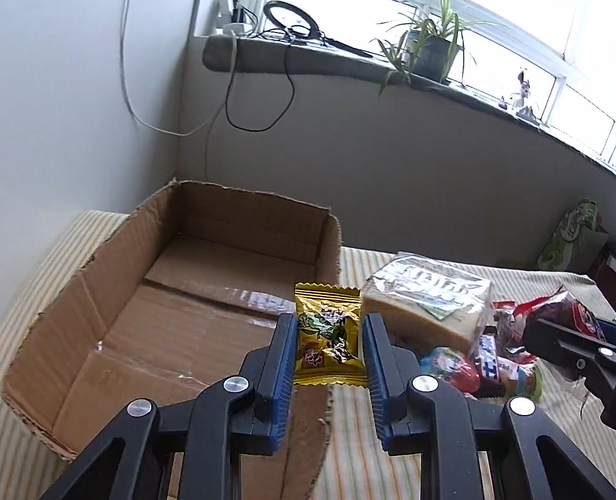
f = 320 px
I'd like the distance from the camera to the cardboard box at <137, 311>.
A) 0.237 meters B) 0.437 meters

A)

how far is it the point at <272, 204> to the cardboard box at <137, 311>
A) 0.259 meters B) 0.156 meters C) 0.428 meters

B)

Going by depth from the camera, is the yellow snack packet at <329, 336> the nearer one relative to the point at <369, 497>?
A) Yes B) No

A)

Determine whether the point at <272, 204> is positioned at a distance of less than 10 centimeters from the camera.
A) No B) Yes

A)

